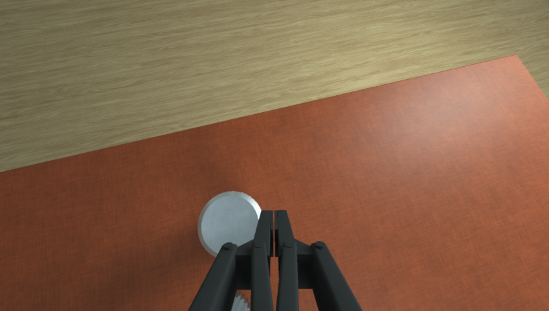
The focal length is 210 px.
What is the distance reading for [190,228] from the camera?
286mm

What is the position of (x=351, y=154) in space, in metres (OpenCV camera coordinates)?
(0.122, -0.002, 0.329)

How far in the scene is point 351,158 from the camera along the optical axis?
0.33 m

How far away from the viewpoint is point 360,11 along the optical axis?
4.392 ft

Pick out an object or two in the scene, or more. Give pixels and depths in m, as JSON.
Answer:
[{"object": "can", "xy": [228, 221], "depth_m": 0.165}]

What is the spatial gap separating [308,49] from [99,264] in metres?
1.31

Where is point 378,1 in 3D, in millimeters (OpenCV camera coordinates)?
(687, -1016, 1372)

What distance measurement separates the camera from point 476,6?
140.7 centimetres

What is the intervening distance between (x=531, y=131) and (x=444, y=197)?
21.5 centimetres

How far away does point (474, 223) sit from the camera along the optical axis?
1.014 ft

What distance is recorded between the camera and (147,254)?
0.28 meters

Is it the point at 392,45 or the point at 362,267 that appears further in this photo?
the point at 392,45

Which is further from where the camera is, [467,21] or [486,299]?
[467,21]

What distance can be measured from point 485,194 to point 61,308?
0.60 meters

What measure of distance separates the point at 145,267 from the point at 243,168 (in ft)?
0.59

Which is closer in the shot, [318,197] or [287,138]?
[318,197]

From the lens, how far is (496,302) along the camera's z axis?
0.28 metres

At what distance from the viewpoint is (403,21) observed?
1.33 m
